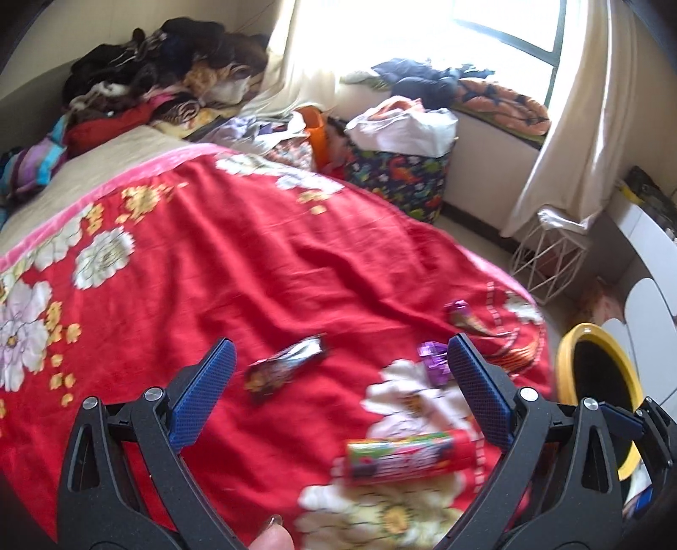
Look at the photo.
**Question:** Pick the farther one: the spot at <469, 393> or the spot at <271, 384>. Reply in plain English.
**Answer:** Farther: the spot at <271, 384>

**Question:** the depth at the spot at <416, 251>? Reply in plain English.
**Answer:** Depth: 32.3 centimetres.

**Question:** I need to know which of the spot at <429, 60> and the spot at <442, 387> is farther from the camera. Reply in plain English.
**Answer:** My answer is the spot at <429, 60>.

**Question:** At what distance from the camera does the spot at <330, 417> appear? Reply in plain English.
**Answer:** Maybe 16.5 centimetres.

